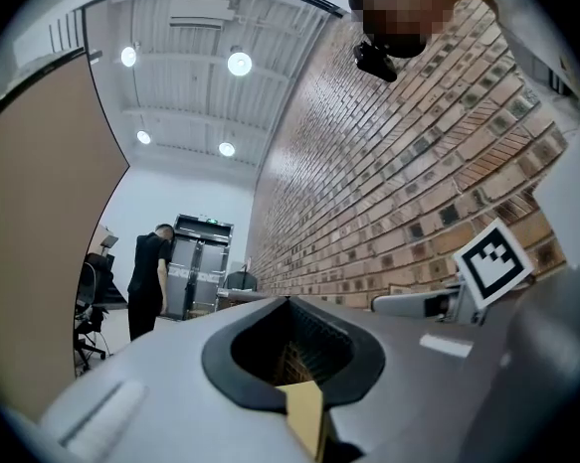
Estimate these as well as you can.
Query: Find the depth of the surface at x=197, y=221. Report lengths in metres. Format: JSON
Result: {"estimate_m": 4.364}
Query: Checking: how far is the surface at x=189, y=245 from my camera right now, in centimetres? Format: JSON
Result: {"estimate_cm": 407.0}
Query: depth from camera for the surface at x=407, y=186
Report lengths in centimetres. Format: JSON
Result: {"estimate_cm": 41.2}
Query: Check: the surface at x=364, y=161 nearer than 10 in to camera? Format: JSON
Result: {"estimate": false}
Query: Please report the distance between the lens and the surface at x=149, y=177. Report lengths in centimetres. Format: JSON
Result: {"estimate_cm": 388.2}
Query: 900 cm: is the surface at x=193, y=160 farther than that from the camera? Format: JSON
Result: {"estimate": false}
